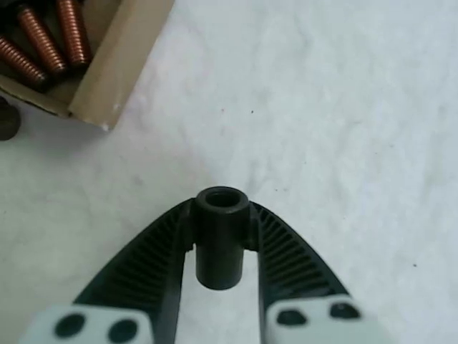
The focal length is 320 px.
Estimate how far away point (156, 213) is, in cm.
15.5
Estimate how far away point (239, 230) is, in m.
0.122
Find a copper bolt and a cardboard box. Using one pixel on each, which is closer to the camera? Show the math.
Copper bolt: at (79, 51), depth ≈ 14.4 cm
Cardboard box: at (124, 28), depth ≈ 11.3 cm
Comparison: 11.3 < 14.4
Closer: cardboard box
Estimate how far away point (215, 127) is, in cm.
15.8
